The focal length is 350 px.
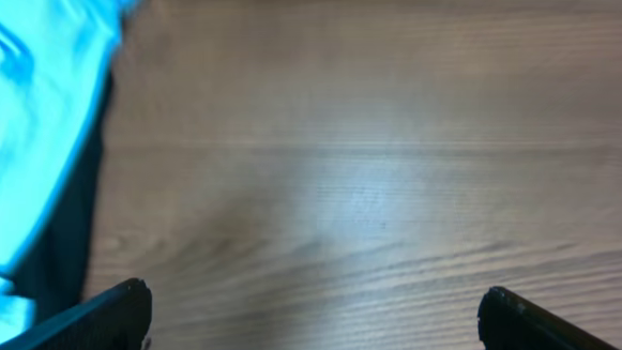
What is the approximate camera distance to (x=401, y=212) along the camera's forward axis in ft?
1.107

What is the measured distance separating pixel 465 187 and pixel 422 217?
0.054m

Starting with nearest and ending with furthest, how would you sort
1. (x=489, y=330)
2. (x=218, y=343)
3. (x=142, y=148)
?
(x=489, y=330) → (x=218, y=343) → (x=142, y=148)

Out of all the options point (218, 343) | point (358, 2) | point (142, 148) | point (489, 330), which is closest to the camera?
point (489, 330)

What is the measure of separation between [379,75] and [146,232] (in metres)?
0.275

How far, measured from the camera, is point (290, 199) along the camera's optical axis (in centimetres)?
33.6

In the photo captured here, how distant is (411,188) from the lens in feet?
1.119

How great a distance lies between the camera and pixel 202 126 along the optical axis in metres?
0.343

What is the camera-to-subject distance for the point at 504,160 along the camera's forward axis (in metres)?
0.348

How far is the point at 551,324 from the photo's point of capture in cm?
6.9

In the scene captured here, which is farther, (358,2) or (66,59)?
(358,2)

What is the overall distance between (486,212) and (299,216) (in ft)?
0.608

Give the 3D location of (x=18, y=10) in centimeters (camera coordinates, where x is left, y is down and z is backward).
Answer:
(25.6, -14.4, -30.8)

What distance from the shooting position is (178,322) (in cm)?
31.6

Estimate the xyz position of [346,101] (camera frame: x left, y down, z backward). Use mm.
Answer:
(-36, -75, -352)

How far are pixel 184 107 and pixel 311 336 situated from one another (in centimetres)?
25.0

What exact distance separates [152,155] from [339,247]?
20.0 cm

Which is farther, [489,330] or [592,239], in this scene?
[592,239]

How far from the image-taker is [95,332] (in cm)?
7.3

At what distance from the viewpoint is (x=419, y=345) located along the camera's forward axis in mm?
320

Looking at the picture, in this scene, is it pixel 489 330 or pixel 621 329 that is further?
pixel 621 329

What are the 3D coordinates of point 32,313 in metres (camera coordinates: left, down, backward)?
(0.228, 0.113, -0.287)

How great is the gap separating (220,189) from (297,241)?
0.290ft
